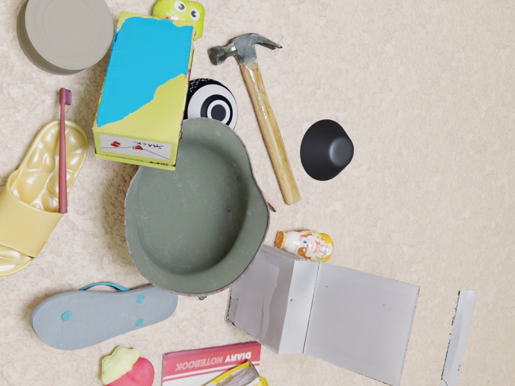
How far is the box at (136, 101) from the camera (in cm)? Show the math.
Opposite edges: (154, 17), (131, 164)
Real size across the line of sight: about 21.5 cm
Size in the image = sqrt((154 - 131)^2 + (164 - 17)^2) = 149 px
Focal length: about 510 px
Depth = focal length * real size / size in the image = 510 * 21.5 / 149 = 73.6 cm
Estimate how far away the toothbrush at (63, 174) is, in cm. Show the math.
Opposite edges: (65, 88), (64, 214)
Real size across the line of sight: about 18.4 cm
Size in the image = sqrt((65 - 64)^2 + (214 - 88)^2) = 126 px
Depth = focal length * real size / size in the image = 510 * 18.4 / 126 = 74.5 cm
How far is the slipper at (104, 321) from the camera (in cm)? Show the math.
Opposite edges: (31, 326), (177, 305)
Real size across the line of sight: about 24.7 cm
Size in the image = sqrt((177 - 31)^2 + (326 - 305)^2) = 148 px
Depth = focal length * real size / size in the image = 510 * 24.7 / 148 = 85.1 cm
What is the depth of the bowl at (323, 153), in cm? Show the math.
Opposite edges: (326, 119), (326, 180)
Real size across the line of sight: about 12.1 cm
Size in the image = 180 - 119 = 61 px
Depth = focal length * real size / size in the image = 510 * 12.1 / 61 = 101.2 cm
